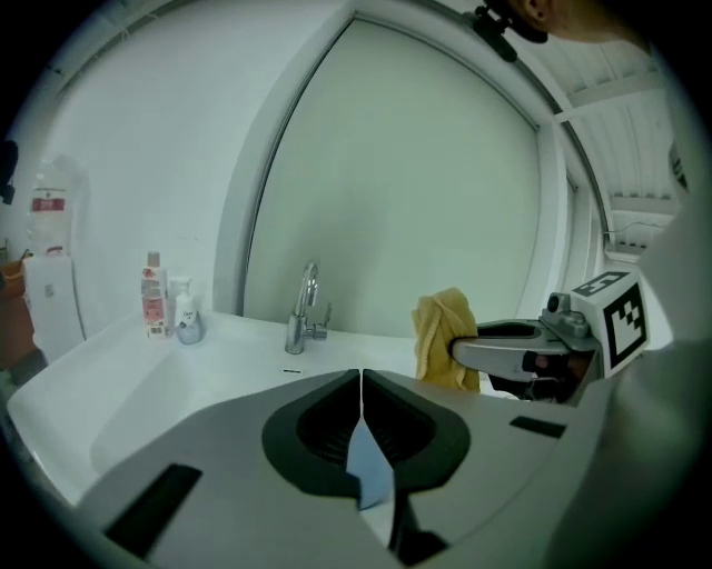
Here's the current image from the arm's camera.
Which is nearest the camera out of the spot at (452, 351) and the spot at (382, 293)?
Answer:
The spot at (452, 351) is the nearer one.
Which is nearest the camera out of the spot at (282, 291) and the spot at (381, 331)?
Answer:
The spot at (282, 291) is the nearer one.
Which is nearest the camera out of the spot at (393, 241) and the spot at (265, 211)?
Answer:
The spot at (265, 211) is the nearer one.
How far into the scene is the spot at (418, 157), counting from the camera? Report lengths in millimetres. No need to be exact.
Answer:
About 545 millimetres.
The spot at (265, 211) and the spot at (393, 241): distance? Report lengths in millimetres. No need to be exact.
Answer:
That's roughly 454 millimetres.
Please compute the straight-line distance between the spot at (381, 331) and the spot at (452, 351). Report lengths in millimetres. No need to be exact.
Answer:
Estimated: 534 millimetres.
